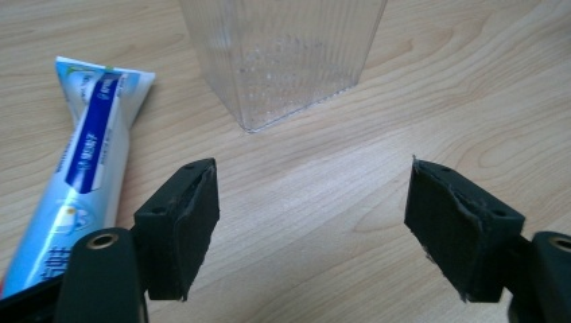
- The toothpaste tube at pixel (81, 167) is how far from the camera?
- 13.2cm
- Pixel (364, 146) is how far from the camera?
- 19.2cm
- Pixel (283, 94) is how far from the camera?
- 18.2cm
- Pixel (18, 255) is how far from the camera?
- 10.9cm
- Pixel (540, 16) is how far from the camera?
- 29.6cm
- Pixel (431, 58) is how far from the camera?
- 24.9cm
